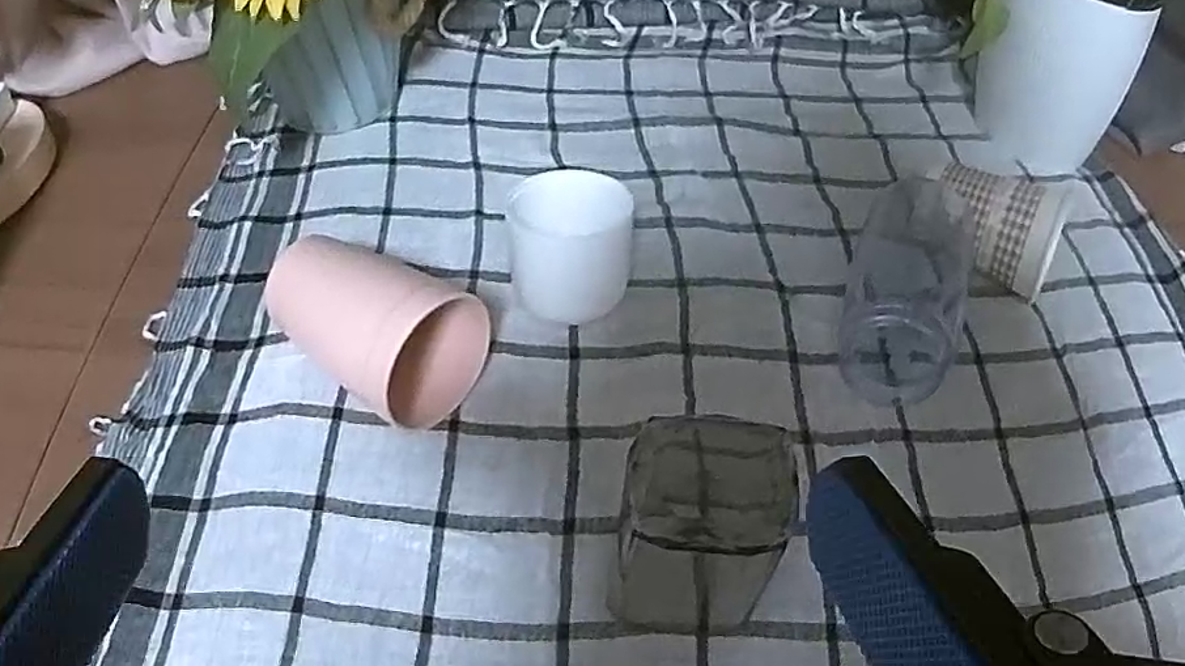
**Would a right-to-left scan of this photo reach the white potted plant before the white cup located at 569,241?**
Yes.

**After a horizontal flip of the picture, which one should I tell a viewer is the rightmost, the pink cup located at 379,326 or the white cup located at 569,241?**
The pink cup.

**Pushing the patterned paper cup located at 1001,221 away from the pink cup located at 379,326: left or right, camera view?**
Right.

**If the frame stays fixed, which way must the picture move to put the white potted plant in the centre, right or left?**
Left.

